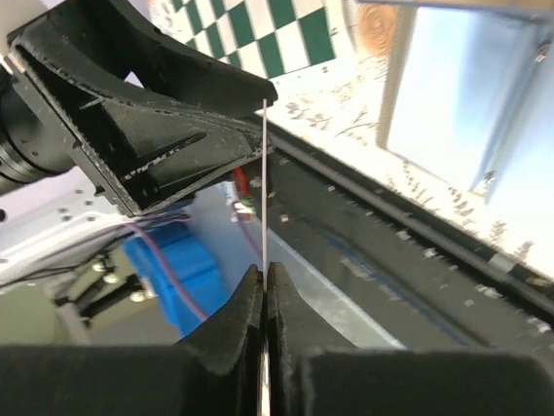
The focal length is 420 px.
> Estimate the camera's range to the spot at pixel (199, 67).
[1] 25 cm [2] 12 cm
[1] 25 cm
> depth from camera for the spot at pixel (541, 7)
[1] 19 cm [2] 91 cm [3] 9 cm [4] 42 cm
[1] 19 cm
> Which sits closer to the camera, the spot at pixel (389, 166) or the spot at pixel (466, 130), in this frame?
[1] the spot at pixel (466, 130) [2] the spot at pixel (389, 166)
[1] the spot at pixel (466, 130)
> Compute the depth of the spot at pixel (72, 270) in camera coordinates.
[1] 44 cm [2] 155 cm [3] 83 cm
[3] 83 cm
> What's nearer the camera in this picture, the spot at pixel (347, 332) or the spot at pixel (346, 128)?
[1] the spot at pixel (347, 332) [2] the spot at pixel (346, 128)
[2] the spot at pixel (346, 128)
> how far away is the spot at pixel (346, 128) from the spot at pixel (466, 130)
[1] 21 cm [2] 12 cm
[2] 12 cm
